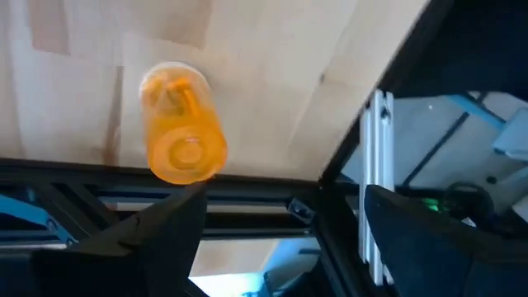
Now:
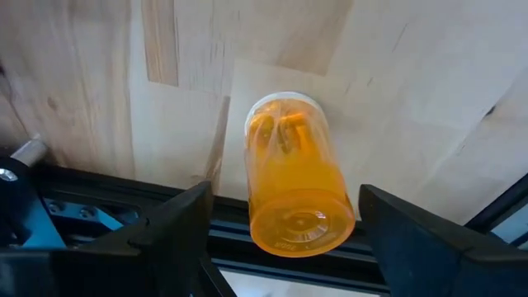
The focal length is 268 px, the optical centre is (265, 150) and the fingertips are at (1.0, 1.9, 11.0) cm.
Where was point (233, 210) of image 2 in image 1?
[135, 177]
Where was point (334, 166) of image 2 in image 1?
[211, 112]
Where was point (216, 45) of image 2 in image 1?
[105, 19]
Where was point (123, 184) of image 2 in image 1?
[10, 163]
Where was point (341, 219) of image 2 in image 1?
[217, 143]
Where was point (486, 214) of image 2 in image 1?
[336, 157]
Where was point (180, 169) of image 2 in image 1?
[76, 143]
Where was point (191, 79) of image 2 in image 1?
[83, 49]
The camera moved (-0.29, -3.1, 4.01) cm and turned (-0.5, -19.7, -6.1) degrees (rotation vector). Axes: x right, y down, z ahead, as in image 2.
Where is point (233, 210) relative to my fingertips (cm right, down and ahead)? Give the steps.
Same point in image 1: (135, 177)
Lens distortion: small
Without the rotation = (135, 177) rotated by (0.5, 19.7, 6.1) degrees = (234, 164)
Disparity in y = 164 - 210 = -46 px
Pixels from centre = 164 - 150 = 14 px
Depth = (focal length · move down - pixels from centre · move ahead) / disparity = (268 · (-3.1) - 14 · 4.01) / (-46) = (-830.8 - 56.14) / (-46) = -886.94 / (-46) = 19.3 cm
Right of the camera = (x - centre x) · depth / focal length = (233 - 265) · 19.3 / 268 = -2.3 cm
Down from the camera = (y - centre y) · depth / focal length = (210 - 150) · 19.3 / 268 = 4.3 cm
Offset = (right, down, depth) - fingertips = (-2.3, 4.3, 19.3) - (1.0, 1.9, 11.0) = (-3.3, 2.4, 8.3) cm
Between the fingers? no
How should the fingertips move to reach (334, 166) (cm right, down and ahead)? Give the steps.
Same point in image 1: (211, 112)
Lens distortion: small
Without the rotation = (211, 112) rotated by (0.5, 19.7, 6.1) degrees = (308, 109)
Disparity in y = 109 - 166 = -57 px
Pixels from centre = 109 - 150 = -41 px
Depth = (focal length · move down - pixels from centre · move ahead) / disparity = (268 · (-3.1) - (-41) · 4.01) / (-57) = (-830.8 - (-164.41)) / (-57) = -666.39 / (-57) = 11.7 cm
Right of the camera = (x - centre x) · depth / focal length = (334 - 265) · 11.7 / 268 = 3.0 cm
Down from the camera = (y - centre y) · depth / focal length = (166 - 150) · 11.7 / 268 = 0.7 cm
Offset = (right, down, depth) - fingertips = (3.0, 0.7, 11.7) - (1.0, 1.9, 11.0) = (2.0, -1.2, 0.7) cm
Between the fingers? maybe
